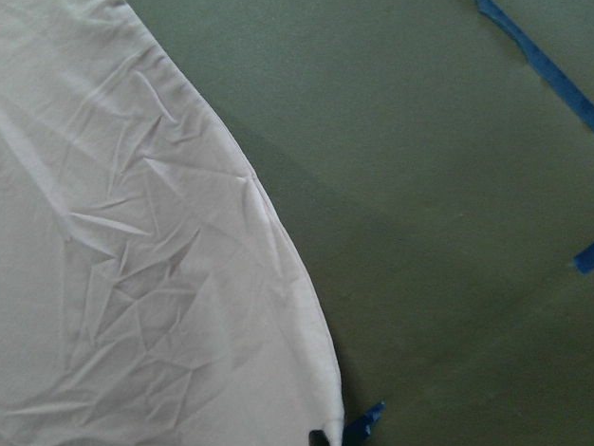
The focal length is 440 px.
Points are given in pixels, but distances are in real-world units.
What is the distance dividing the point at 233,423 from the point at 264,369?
0.111 ft

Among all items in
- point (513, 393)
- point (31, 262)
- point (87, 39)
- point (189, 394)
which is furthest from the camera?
point (87, 39)

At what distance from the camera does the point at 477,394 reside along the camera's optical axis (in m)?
0.218

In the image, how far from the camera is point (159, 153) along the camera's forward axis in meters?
0.261

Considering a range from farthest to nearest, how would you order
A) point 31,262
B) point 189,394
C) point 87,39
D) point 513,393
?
point 87,39 > point 31,262 > point 189,394 > point 513,393

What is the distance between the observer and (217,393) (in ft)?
0.768

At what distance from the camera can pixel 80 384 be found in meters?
0.245

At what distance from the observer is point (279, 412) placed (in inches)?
8.52

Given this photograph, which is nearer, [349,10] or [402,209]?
[402,209]

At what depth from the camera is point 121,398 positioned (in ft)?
0.788

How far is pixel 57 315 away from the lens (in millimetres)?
253

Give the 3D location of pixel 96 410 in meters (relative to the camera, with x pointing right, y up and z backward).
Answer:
(-0.110, -0.103, -0.241)

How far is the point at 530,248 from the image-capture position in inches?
8.89

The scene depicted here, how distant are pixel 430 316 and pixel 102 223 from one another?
7.57 inches

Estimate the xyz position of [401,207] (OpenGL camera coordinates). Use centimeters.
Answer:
(5.7, 0.9, -23.8)

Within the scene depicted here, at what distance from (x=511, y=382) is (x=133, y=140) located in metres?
0.247

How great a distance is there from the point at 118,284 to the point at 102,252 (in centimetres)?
2.1

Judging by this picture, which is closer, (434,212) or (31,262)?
(434,212)

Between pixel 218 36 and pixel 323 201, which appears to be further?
pixel 218 36

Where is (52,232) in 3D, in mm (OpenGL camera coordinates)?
(-146, -5, -262)

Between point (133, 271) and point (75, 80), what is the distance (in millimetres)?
131

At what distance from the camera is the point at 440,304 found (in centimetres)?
22.8

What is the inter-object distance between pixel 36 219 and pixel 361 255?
19.5 centimetres
